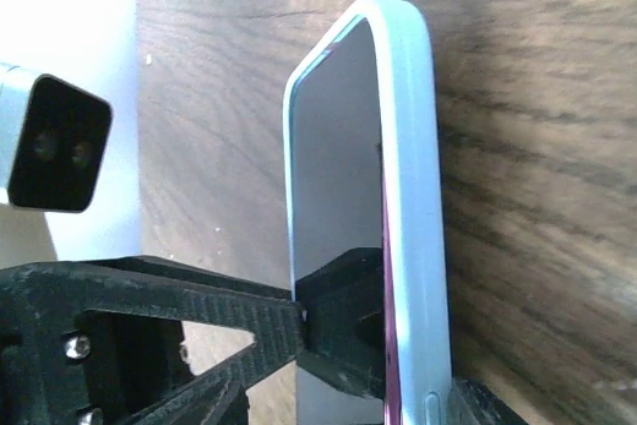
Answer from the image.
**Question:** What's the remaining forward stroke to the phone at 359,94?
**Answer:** The phone at 359,94 is 1.4 inches ahead.

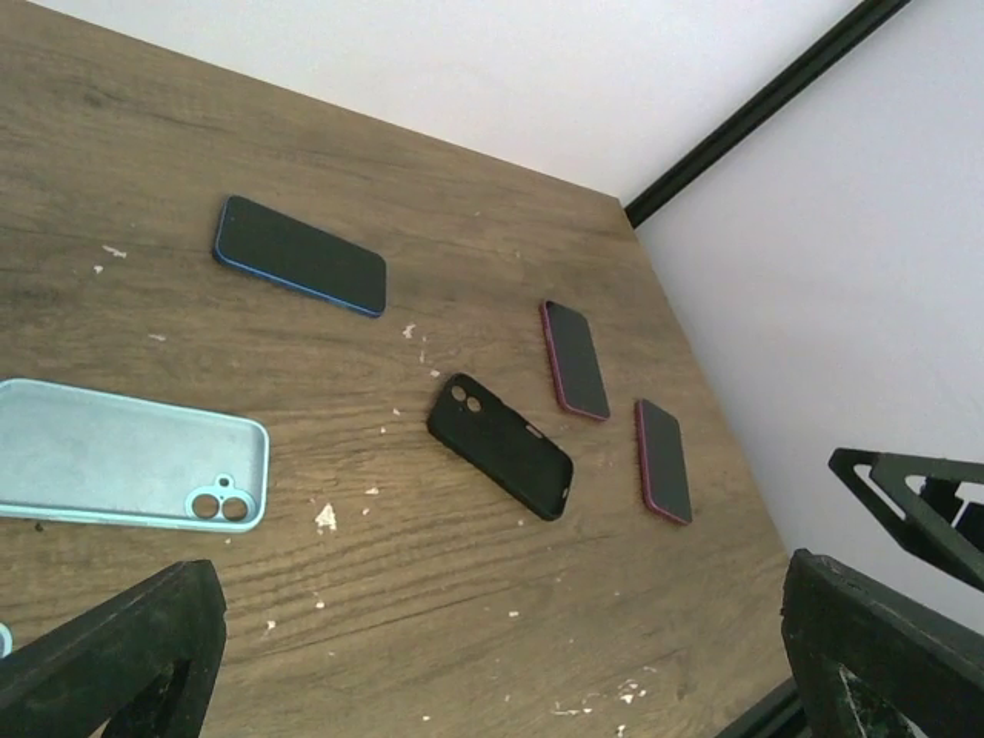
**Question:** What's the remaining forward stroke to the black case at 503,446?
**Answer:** The black case at 503,446 is 15.5 inches ahead.

